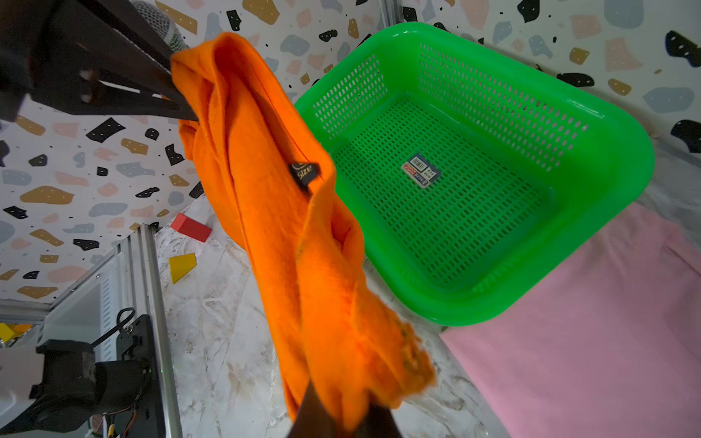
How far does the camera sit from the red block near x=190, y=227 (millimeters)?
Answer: About 453 mm from the camera.
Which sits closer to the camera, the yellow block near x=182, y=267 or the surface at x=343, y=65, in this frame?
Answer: The surface at x=343, y=65 is closest.
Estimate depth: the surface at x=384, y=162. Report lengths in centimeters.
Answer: 40.8 cm or so.
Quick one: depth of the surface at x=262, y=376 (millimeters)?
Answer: 344 mm from the camera.
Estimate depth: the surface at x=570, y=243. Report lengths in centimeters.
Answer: 20.2 cm or so.
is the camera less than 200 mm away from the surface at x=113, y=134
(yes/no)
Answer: no
